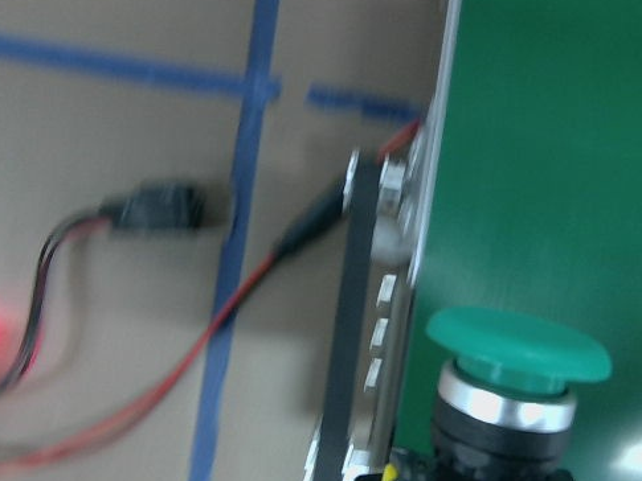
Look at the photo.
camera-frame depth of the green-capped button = 10.7 centimeters
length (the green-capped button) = 3.4 centimeters
